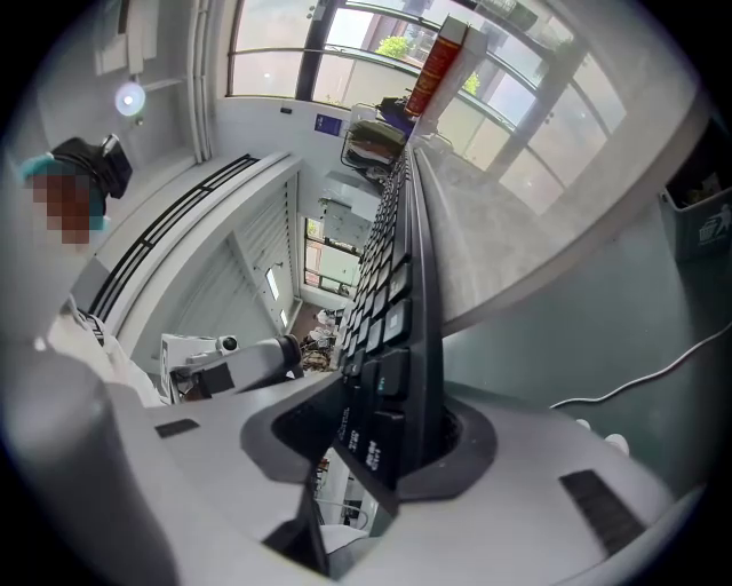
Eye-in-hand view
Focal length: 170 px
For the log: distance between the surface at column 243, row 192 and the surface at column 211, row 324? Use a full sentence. Going straight from the surface at column 243, row 192 to the surface at column 211, row 324 covers 6.7 feet.
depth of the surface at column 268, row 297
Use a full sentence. The surface at column 268, row 297 appears at a camera distance of 12.9 feet.
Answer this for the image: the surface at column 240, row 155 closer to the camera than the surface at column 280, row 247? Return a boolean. true
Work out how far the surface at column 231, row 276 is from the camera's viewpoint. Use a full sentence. In camera coordinates, the surface at column 231, row 276 has a depth of 8.1 feet.
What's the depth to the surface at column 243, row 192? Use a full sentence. The camera's distance to the surface at column 243, row 192 comes out to 6.0 feet.
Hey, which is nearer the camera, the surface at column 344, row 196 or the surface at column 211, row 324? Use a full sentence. Between the surface at column 344, row 196 and the surface at column 211, row 324, the lens is nearest to the surface at column 211, row 324.
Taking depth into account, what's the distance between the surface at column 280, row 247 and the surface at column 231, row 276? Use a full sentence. distance from the surface at column 280, row 247 to the surface at column 231, row 276 is roughly 6.2 feet
